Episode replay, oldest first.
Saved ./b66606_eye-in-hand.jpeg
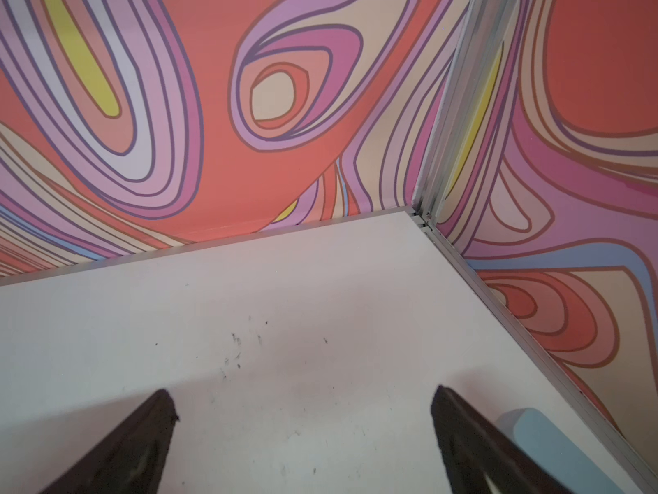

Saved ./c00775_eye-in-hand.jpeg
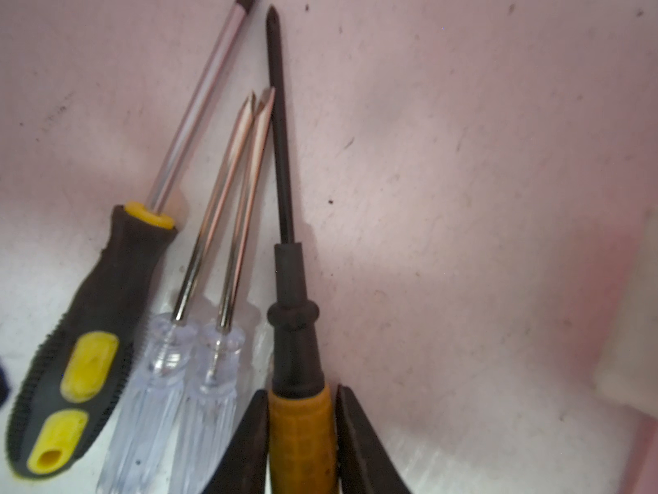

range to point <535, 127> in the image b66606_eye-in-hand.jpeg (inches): 13.4
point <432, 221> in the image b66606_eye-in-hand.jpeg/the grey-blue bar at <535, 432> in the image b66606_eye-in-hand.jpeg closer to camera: grey-blue bar at <535, 432> in the image b66606_eye-in-hand.jpeg
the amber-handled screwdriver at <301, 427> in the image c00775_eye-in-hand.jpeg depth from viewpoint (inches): 3.1
